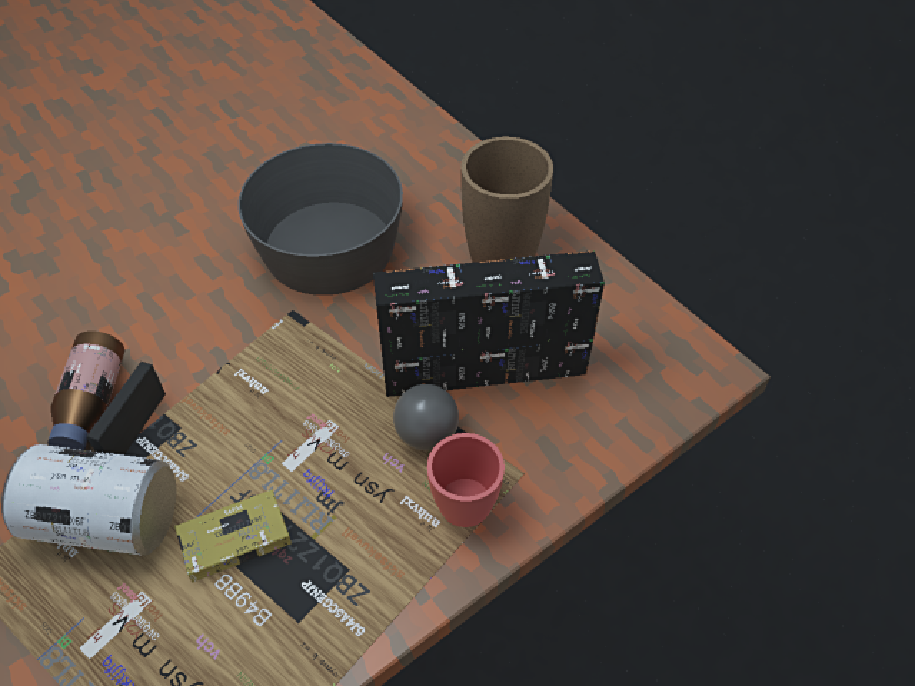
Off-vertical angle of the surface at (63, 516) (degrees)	40
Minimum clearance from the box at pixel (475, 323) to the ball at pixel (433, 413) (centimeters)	1.6
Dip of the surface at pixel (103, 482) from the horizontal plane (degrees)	3
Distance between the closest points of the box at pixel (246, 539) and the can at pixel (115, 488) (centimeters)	0.8
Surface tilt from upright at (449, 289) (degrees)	89
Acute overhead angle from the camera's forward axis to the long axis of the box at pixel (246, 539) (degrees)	66
